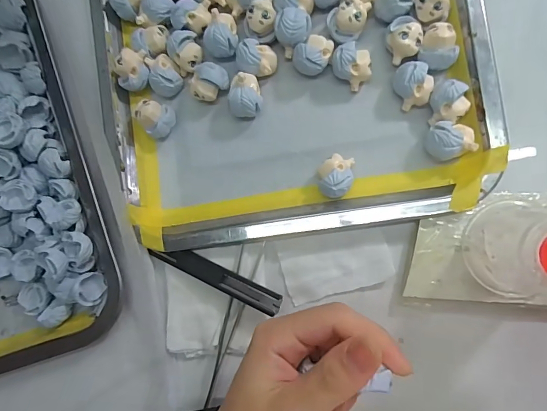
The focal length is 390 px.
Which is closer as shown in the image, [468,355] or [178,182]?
[468,355]

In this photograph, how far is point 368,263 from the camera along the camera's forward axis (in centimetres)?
26.4

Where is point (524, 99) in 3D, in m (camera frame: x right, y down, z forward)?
(0.166, -0.070, 0.257)

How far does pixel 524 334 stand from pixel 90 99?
33.4 cm

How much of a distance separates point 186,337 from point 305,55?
0.210 m

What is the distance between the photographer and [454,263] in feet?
0.811

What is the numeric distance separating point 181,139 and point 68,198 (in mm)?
92

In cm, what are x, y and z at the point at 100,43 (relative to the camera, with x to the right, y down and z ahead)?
(-13.0, -12.2, 29.3)

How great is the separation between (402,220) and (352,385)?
11.8 cm

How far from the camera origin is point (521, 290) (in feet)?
0.784

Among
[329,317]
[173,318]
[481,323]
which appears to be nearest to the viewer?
[329,317]

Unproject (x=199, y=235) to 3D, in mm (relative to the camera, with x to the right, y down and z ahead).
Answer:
(-51, 21, 269)

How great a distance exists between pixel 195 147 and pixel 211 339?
13.8 cm

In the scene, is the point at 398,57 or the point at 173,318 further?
the point at 173,318

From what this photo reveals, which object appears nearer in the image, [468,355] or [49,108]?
[468,355]

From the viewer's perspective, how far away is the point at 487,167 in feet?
0.787

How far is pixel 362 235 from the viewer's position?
26.5 centimetres

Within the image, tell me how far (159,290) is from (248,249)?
73 millimetres

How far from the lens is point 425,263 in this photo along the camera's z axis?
0.251m

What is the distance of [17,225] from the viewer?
11.24 inches

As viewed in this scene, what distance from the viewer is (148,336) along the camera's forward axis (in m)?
0.280

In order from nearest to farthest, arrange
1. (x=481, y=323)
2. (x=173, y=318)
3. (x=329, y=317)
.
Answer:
(x=329, y=317), (x=481, y=323), (x=173, y=318)

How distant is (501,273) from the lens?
24.2 cm
